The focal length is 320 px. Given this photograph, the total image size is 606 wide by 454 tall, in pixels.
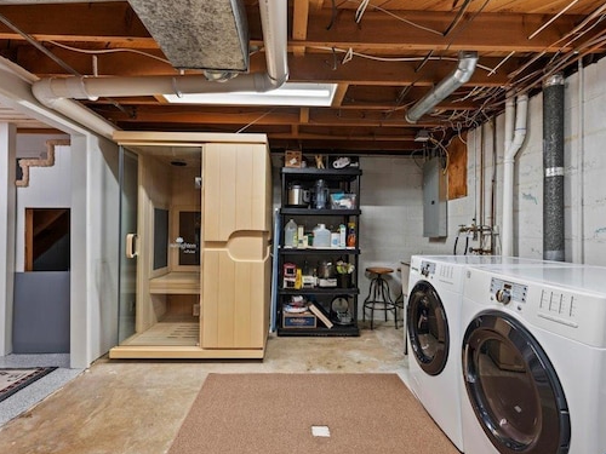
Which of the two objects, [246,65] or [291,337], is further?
[291,337]

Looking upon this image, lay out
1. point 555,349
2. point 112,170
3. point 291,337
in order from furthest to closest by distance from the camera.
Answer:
point 291,337, point 112,170, point 555,349

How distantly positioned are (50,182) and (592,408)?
402cm

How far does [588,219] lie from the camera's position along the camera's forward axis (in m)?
1.89

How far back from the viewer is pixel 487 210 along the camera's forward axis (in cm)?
280

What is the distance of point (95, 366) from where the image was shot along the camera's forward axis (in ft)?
8.75

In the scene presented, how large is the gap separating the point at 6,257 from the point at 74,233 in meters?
0.89

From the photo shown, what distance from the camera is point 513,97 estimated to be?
7.85 ft

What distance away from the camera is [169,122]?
10.4 ft

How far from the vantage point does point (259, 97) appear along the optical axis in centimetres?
253

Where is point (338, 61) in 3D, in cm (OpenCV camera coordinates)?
(24, -110, 214)

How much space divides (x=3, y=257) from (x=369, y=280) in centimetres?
381

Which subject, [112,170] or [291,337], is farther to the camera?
[291,337]

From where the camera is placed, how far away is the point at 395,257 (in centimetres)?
411

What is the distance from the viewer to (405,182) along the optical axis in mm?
4145

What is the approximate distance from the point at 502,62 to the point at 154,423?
3176 millimetres

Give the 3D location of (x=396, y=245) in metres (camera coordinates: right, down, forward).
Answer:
(1.20, 0.23, 4.11)

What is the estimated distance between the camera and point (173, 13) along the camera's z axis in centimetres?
132

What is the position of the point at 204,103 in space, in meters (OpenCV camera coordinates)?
(-0.83, -1.04, 2.69)

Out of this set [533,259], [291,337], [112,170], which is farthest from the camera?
[291,337]

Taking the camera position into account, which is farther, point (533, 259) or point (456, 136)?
point (456, 136)

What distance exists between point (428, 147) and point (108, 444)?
13.0 ft

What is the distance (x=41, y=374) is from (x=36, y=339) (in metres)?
0.59
